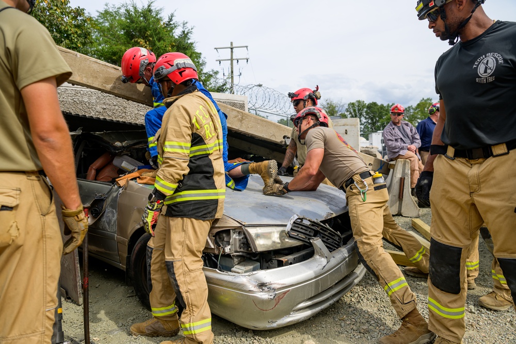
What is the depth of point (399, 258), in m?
4.008
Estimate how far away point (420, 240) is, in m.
4.113
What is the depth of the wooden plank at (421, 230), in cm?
520.7
